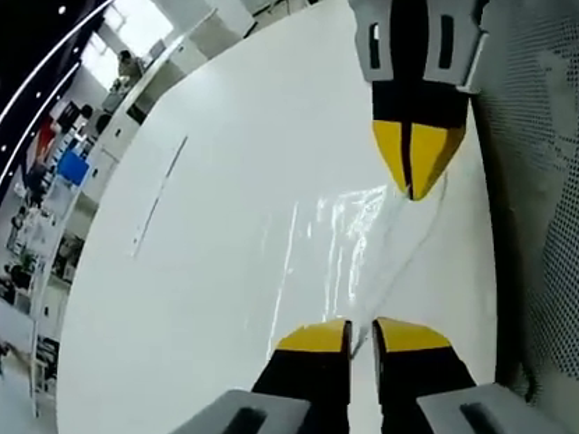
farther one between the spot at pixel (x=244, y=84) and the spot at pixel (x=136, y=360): The spot at pixel (x=244, y=84).
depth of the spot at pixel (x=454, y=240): 19.4 cm.
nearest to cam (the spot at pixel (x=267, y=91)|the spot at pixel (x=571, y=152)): The spot at pixel (x=571, y=152).
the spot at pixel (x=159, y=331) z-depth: 37.2 cm.
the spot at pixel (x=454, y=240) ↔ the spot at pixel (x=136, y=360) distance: 47.1 cm.
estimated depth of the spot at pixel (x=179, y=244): 43.1 cm.
